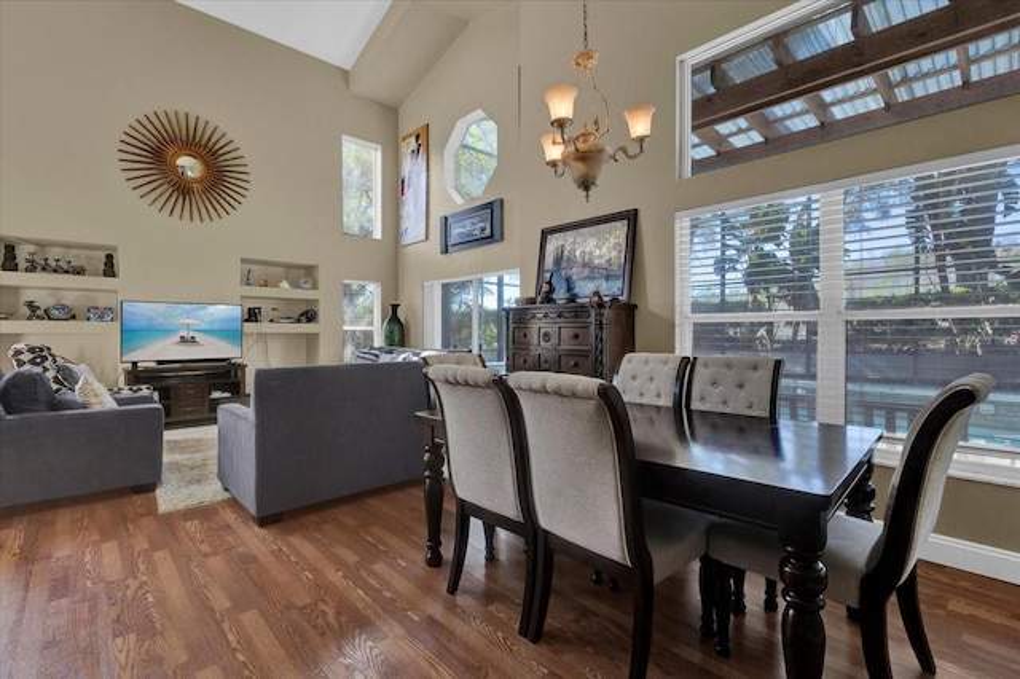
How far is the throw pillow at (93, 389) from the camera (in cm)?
342.4
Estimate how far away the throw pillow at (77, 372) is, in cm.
419.5
